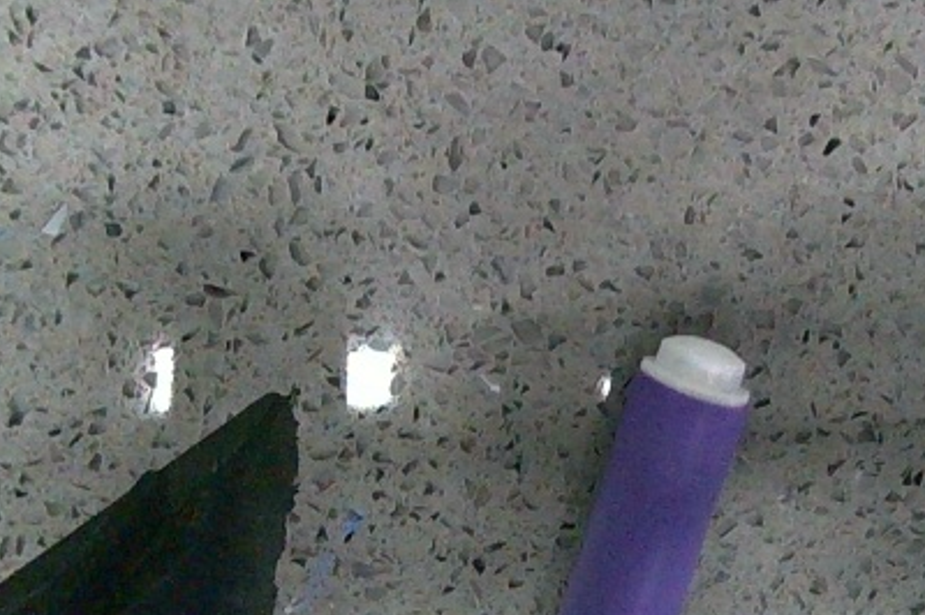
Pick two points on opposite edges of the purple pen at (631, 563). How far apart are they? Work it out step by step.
Actual size ~ 1.4 cm
Edge pixels: (584, 549), (690, 582)
Size in the image = sqrt((690 - 584)**2 + (582 - 549)**2) = 111 px
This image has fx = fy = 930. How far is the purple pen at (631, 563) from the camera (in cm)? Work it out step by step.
Distance = focal length * actual size / size in the image = 930 * 1.4 / 111 = 11.7 cm
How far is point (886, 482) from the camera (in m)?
0.130
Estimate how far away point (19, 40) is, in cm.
11.4
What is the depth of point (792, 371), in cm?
12.8
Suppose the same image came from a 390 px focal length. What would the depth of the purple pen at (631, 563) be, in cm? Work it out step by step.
Distance = focal length * actual size / size in the image = 390 * 1.4 / 111 = 4.9 cm
